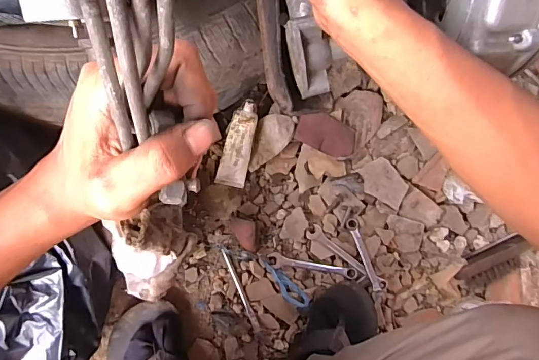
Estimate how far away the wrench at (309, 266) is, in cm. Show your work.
Edges: (267, 258), (362, 275)
Real span across the line of sight ~ 15.3 cm
Span in the image = sqrt((362 - 267)**2 + (275 - 258)**2) = 97 px
Focal length ~ 400 px
Depth = focal length * real span / span in the image = 400 * 15.3 / 97 = 63.1 cm
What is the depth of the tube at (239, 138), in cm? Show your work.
Edges: (250, 98), (228, 186)
Real span across the line of sight ~ 13.5 cm
Span in the image = sqrt((250 - 228)**2 + (186 - 98)**2) = 91 px
Depth = focal length * real span / span in the image = 400 * 13.5 / 91 = 59.3 cm
